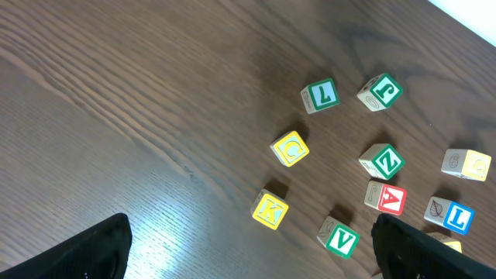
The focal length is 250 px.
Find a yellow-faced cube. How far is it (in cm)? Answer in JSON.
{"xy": [290, 148], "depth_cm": 27.5}
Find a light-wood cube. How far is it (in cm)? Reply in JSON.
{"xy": [381, 160], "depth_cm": 28.1}
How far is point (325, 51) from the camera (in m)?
0.313
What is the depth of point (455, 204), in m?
0.285
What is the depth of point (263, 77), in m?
0.307
